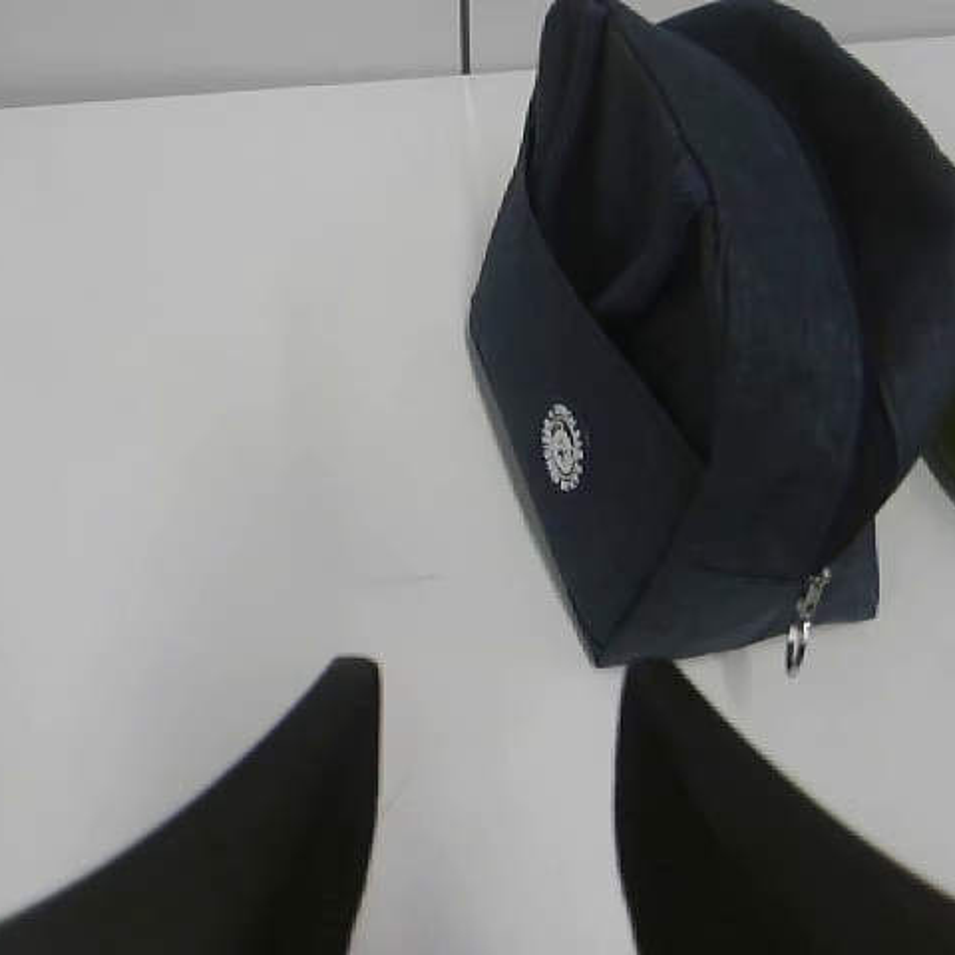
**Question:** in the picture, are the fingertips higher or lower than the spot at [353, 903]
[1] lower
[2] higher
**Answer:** 2

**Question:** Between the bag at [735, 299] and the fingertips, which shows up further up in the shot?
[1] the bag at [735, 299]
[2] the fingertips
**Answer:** 1

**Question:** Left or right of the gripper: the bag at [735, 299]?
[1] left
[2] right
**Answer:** 2

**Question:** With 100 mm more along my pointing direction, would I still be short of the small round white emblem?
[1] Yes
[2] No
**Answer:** 1

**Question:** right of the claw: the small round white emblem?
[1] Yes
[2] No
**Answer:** 1

